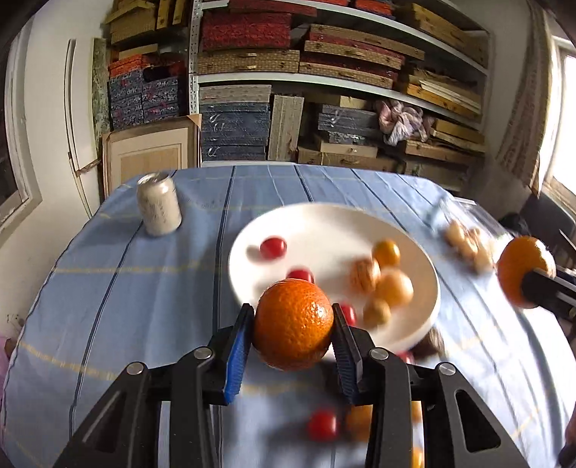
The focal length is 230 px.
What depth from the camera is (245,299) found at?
0.214 meters

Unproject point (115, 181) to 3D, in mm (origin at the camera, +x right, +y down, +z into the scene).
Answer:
(-1024, -332, 1087)

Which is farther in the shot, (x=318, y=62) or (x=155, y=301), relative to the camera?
(x=318, y=62)

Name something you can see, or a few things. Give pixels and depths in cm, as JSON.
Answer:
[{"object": "plate", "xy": [329, 227], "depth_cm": 35.5}, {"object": "blue cloth", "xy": [139, 296], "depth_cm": 23.8}]

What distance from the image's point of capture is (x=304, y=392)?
0.550 feet

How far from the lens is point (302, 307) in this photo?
0.095 m

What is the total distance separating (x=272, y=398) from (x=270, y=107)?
1309mm

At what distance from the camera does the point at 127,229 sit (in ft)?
1.128

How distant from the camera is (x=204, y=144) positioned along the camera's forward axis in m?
1.211

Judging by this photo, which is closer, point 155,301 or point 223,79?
point 155,301

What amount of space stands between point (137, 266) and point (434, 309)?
1.236 feet

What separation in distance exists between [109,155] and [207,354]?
1.489 metres

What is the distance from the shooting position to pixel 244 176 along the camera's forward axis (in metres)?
0.540

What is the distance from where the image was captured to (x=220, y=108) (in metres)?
1.106

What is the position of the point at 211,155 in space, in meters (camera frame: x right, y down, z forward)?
(-0.444, -0.463, 1.259)

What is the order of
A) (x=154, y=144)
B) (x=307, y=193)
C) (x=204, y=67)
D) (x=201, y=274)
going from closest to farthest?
(x=201, y=274) < (x=307, y=193) < (x=204, y=67) < (x=154, y=144)

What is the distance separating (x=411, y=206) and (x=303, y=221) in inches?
11.75

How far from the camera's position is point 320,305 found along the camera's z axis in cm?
9.9
